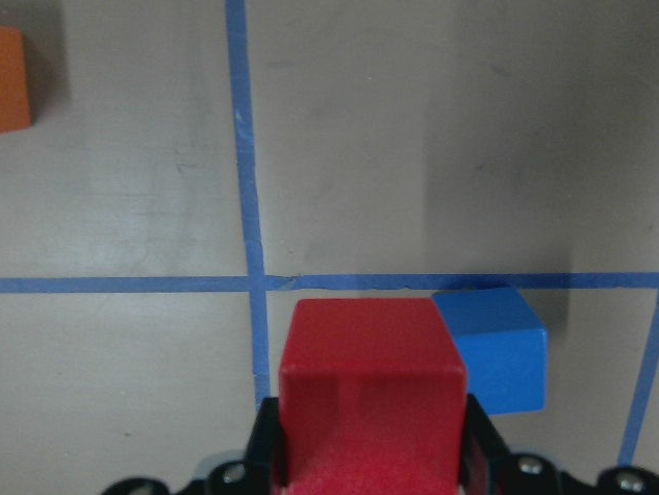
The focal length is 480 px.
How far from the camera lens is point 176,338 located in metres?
0.295

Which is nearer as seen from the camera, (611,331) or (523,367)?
(523,367)

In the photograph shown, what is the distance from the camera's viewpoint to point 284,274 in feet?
0.916

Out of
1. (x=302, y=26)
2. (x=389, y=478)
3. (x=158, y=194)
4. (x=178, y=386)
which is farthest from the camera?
(x=178, y=386)

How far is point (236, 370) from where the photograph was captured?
0.991ft

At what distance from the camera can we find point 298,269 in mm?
278

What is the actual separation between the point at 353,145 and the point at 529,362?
5.51 inches

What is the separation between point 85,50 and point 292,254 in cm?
14.8

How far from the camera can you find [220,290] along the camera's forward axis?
0.284 meters

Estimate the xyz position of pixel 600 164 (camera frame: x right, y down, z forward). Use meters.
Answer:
(0.142, -0.044, 0.253)

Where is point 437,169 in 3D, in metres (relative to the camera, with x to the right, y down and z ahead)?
(0.057, -0.041, 0.257)

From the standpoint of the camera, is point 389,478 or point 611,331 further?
point 611,331

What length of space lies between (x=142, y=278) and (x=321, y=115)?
0.140 metres

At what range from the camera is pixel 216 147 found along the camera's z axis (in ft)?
0.841

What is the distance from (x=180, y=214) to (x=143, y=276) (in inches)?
1.81

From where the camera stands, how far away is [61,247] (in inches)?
10.94

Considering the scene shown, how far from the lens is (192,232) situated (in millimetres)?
273

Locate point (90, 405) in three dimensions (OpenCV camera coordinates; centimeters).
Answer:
(-15.5, 10.3, 31.4)

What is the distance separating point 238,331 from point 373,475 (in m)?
0.172

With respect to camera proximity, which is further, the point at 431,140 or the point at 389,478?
the point at 431,140

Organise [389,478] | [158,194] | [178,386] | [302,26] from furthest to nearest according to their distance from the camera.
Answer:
[178,386] > [158,194] > [302,26] > [389,478]

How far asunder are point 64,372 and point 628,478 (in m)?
0.310

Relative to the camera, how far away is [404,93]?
0.245m
